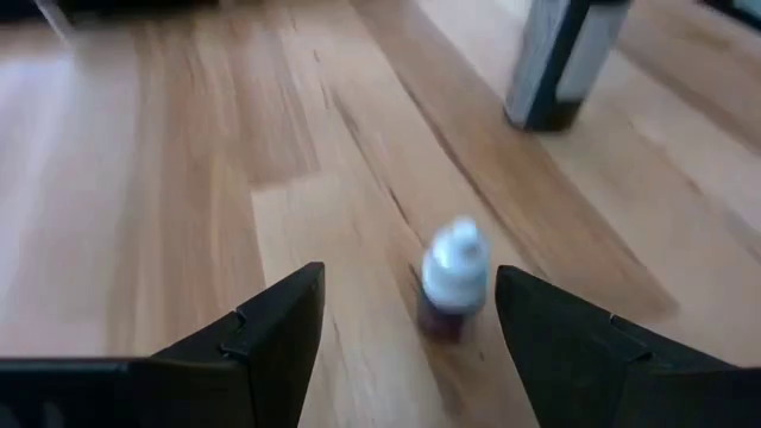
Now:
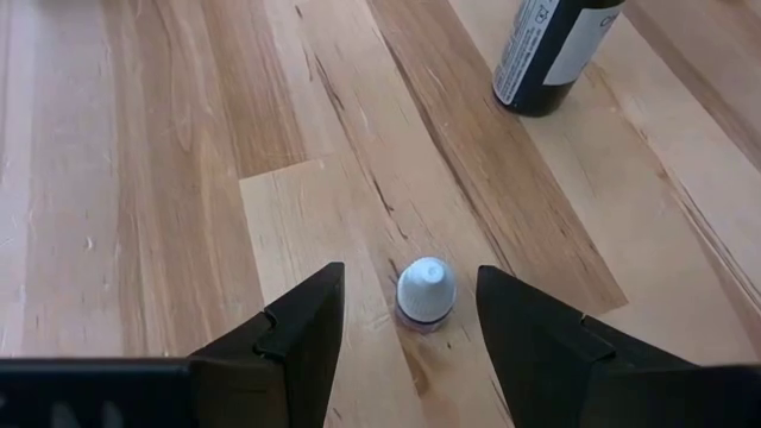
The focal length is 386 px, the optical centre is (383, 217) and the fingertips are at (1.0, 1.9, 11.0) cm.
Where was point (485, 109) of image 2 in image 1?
[499, 129]
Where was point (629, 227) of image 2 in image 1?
[666, 234]
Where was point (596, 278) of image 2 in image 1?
[640, 285]
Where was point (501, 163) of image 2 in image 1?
[520, 175]
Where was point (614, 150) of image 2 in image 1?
[635, 163]
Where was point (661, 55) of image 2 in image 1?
[666, 86]
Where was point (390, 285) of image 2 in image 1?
[410, 290]
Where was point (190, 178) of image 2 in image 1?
[201, 190]
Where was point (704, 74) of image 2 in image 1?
[714, 100]
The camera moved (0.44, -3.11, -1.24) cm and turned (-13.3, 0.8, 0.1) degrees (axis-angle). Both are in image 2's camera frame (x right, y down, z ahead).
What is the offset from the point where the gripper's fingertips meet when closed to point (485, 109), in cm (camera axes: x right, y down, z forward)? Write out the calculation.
In image 1: (499, 129)
Lens distortion: small
Without the rotation = (499, 129) rotated by (13.3, -0.8, -0.1) degrees = (503, 28)
Parallax in y = 28 - 109 = -81 px
Pixels from centre = 28 - 217 = -189 px
Depth = (focal length × move down - pixels from centre × move ahead) / parallax = (386 × (-3.11) - (-189) × (-1.24)) / (-81) = (-1200.46 - 234.36) / (-81) = -1434.82 / (-81) = 17.7 cm
Right of the camera = (x - centre x) × depth / focal length = (485 - 383) × 17.7 / 386 = 4.7 cm
Down from the camera = (y - centre y) × depth / focal length = (109 - 217) × 17.7 / 386 = -5.0 cm
From the fingertips = (right, down, depth) - fingertips = (4.7, -5.0, 17.7) - (1.0, 1.9, 11.0) = (3.7, -6.9, 6.7) cm
Would closing now pinch that exact spot? no
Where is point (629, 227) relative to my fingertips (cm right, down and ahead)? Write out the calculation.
In image 1: (666, 234)
Lens distortion: small
Without the rotation = (666, 234) rotated by (13.3, -0.8, -0.1) degrees = (662, 143)
Parallax in y = 143 - 227 = -84 px
Pixels from centre = 143 - 217 = -74 px
Depth = (focal length × move down - pixels from centre × move ahead) / parallax = (386 × (-3.11) - (-74) × (-1.24)) / (-84) = (-1200.46 - 91.76) / (-84) = -1292.22 / (-84) = 15.4 cm
Right of the camera = (x - centre x) × depth / focal length = (629 - 383) × 15.4 / 386 = 9.8 cm
Down from the camera = (y - centre y) × depth / focal length = (227 - 217) × 15.4 / 386 = 0.4 cm
From the fingertips = (right, down, depth) - fingertips = (9.8, 0.4, 15.4) - (1.0, 1.9, 11.0) = (8.8, -1.5, 4.4) cm
Would closing now pinch that exact spot? no
